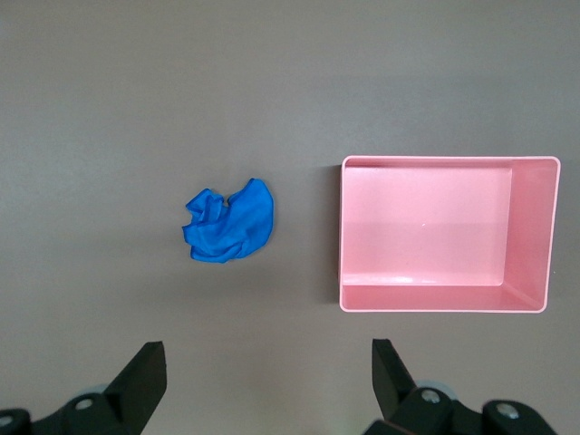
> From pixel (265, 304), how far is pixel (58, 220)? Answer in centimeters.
Approx. 41.4 centimeters.
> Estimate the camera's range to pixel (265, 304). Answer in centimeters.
Approx. 65.6 centimeters.
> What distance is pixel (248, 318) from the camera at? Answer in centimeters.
Approx. 66.0 centimeters.
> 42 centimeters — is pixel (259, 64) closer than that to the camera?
No.
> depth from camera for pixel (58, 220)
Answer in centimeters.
Approx. 64.3 centimeters.
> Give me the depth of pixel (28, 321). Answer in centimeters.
Approx. 67.2 centimeters.
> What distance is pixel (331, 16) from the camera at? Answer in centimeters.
Approx. 58.2 centimeters.
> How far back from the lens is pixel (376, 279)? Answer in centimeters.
Approx. 64.0 centimeters.
